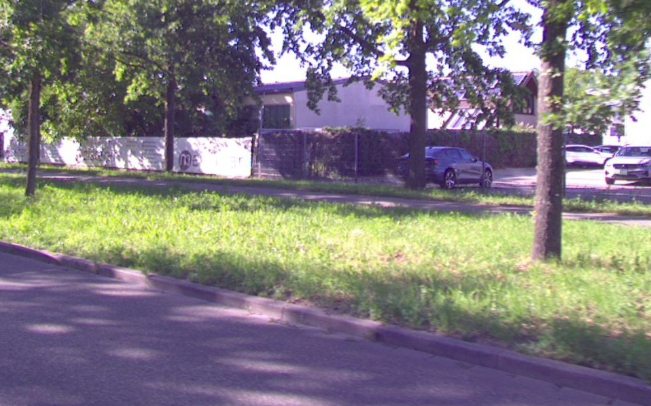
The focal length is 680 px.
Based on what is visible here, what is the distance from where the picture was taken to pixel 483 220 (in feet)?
37.8

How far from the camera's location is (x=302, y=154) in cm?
2902

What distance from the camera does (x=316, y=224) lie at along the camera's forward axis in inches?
427

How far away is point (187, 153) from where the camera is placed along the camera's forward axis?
31026 mm

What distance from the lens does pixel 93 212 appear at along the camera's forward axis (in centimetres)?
1233

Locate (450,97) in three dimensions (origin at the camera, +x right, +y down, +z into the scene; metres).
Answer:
(3.71, -3.07, 20.24)

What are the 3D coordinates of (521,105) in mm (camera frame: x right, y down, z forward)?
(5673, -2771, 19826)

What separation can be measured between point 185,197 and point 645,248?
9.61 meters

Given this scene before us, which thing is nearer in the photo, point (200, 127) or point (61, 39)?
point (61, 39)

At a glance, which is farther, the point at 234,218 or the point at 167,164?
the point at 167,164

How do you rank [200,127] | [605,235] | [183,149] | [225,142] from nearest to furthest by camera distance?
[605,235]
[225,142]
[183,149]
[200,127]

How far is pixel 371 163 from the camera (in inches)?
1268

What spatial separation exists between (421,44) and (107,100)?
2130 cm

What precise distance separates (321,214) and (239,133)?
22.9m

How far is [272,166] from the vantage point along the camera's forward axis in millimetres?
28225

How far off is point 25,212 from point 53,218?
0.58m

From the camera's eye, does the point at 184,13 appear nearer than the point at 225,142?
Yes

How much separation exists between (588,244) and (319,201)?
7289 mm

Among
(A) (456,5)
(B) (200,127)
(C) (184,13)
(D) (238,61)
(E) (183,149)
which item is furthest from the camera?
(B) (200,127)

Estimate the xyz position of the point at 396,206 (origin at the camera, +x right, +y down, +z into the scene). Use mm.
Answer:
(1373, 44, 13368)

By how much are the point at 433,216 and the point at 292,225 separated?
2734 millimetres

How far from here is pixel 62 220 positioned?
11.0m

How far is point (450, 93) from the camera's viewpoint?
66.3 ft
